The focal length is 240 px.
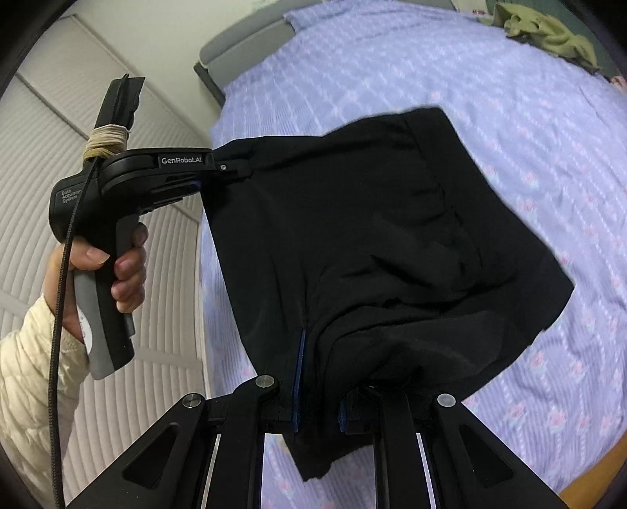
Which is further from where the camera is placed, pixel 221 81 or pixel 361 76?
pixel 221 81

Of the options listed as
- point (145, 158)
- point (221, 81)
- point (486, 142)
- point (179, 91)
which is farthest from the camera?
point (179, 91)

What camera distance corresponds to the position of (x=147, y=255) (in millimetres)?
929

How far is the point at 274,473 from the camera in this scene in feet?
0.798

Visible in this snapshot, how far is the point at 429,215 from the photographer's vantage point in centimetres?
18.7

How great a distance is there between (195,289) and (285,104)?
1000 millimetres

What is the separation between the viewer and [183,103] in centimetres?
140.2

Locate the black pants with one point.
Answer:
(372, 242)

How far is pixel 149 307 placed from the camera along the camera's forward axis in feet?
2.741

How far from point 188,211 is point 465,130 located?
58.06 inches

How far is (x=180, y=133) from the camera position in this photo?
4.752 feet

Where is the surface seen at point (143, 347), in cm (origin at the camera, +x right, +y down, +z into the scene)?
(-64.1, 28.9, 68.8)

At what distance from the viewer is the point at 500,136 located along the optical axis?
0.892ft

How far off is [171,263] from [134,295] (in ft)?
3.686

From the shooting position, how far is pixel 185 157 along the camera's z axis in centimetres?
13.1

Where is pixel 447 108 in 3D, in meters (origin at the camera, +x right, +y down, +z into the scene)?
(0.251, -0.310, 0.335)

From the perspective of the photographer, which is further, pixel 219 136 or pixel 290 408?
pixel 219 136

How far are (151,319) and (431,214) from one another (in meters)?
1.044
